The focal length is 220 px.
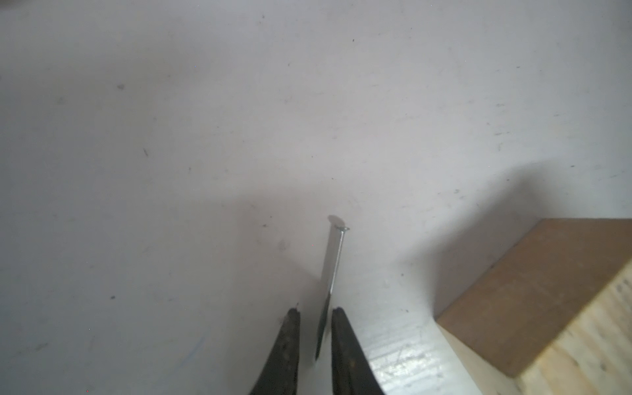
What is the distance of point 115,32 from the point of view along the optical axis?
10.7cm

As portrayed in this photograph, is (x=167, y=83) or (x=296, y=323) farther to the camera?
(x=167, y=83)

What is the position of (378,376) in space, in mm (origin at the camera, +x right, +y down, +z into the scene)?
(29, 78, 101)

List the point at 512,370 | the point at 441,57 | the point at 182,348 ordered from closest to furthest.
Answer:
1. the point at 512,370
2. the point at 182,348
3. the point at 441,57

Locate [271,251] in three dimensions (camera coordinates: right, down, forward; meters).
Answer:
(-0.020, 0.025, 0.102)

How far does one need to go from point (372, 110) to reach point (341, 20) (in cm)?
4.9

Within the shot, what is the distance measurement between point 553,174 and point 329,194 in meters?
0.12

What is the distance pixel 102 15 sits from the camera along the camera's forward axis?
0.11 meters

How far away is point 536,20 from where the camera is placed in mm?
127

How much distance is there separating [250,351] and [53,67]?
15.1cm

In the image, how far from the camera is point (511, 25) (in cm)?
12.5

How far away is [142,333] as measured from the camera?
0.09m

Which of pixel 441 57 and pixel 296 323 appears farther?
pixel 441 57

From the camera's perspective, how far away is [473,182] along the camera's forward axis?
11.2cm

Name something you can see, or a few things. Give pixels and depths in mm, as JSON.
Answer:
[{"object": "steel nail", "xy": [336, 265], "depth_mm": 104}]

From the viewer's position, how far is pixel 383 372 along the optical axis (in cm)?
10.1

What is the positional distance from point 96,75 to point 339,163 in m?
0.12

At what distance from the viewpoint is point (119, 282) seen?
3.75 inches
